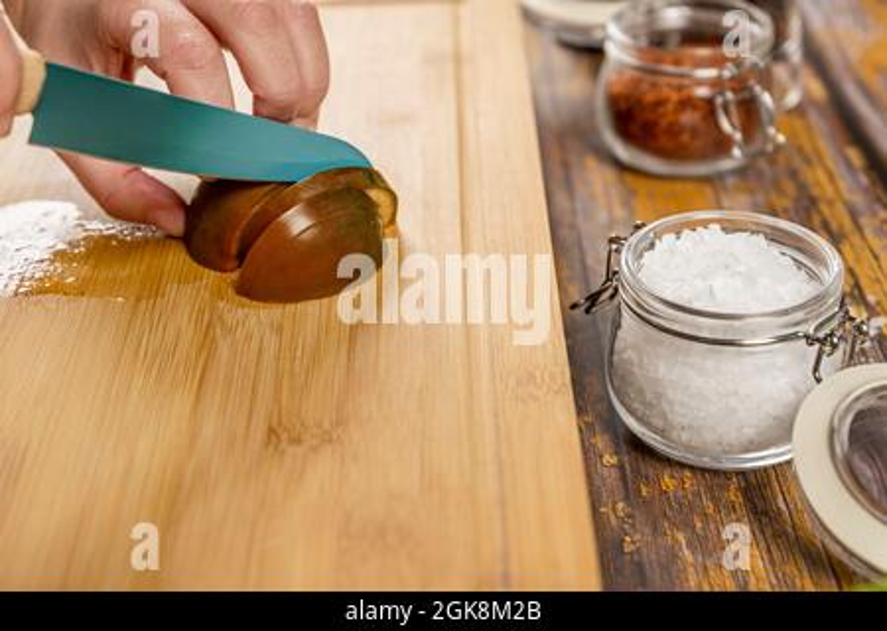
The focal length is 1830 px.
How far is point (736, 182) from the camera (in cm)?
80.6
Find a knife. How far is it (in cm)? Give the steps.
Location: (168, 129)
Endpoints: (22, 97), (369, 164)
Span in pixels = √((369 - 22)² + (164 - 97)²) = 353 px
True span ≈ 12.5 cm
Depth = focal length × true span / span in pixels = 1830 × 12.5 / 353 = 64.8 cm
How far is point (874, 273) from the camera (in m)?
0.731
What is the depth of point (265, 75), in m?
0.685
